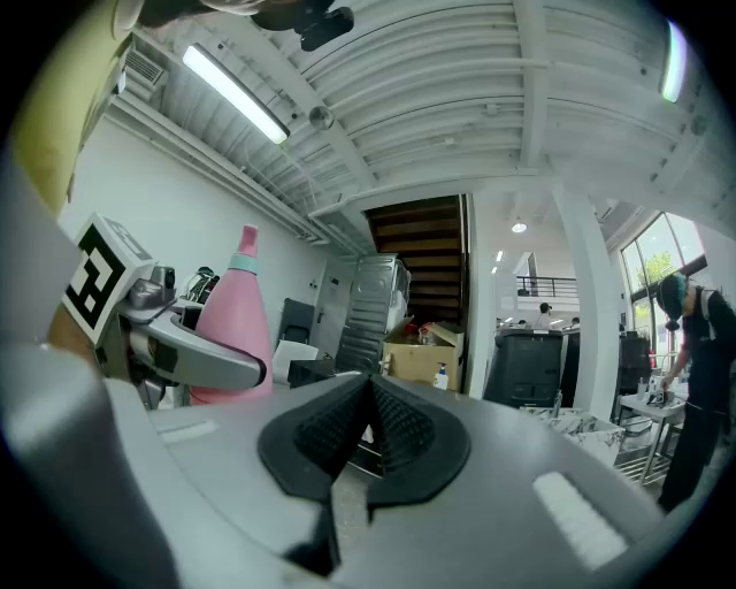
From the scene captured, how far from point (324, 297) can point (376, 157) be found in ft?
8.81

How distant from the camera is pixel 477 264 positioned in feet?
4.49

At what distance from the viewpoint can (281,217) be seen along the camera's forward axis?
2520 millimetres

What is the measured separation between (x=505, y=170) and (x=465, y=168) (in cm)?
38.3

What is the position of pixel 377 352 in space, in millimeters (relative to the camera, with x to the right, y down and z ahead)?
(74, 574, 1578)

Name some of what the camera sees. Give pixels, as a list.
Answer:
- spray bottle (235, 323)

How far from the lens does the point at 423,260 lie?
98.29 inches

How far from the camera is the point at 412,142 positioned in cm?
132.8

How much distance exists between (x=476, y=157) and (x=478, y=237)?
836 mm

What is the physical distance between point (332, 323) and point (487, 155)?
3.73m

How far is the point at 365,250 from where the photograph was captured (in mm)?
3278

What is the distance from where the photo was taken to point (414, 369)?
1.14 meters

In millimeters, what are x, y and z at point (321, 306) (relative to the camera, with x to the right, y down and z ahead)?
(-983, 304, 3437)

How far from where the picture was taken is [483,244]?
1.35 m

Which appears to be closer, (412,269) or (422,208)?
(422,208)

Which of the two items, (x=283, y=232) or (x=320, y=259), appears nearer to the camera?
(x=283, y=232)

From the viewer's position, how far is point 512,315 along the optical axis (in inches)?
85.90

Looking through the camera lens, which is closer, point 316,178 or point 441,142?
point 441,142
